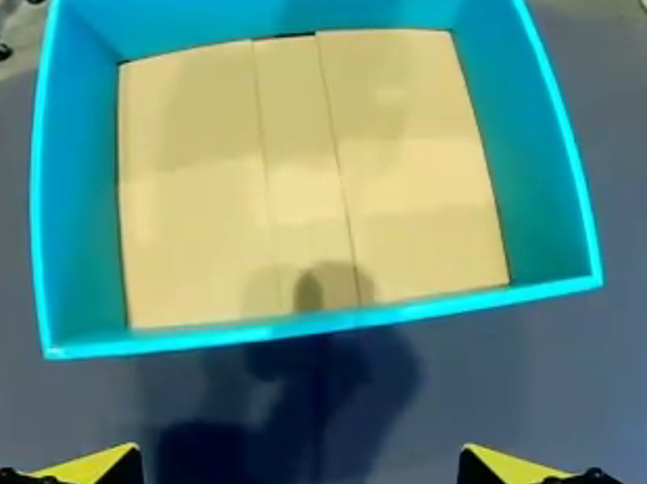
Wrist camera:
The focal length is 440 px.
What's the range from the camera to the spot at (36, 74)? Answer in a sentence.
In camera coordinates, the spot at (36, 74) has a depth of 0.414 m.
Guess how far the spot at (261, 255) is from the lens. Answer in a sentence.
The estimated depth of the spot at (261, 255) from the camera is 0.387 m.
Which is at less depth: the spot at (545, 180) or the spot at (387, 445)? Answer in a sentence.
In the depth comparison of the spot at (545, 180) and the spot at (387, 445), the closer one is the spot at (545, 180).
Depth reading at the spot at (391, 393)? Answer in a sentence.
The distance from the camera to the spot at (391, 393) is 0.376 m.
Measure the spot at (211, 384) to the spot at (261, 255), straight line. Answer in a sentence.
From the spot at (211, 384) to the spot at (261, 255) it is 0.125 m.
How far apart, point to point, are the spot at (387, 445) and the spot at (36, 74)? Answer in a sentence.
The distance from the spot at (387, 445) to the spot at (36, 74) is 0.556 m.
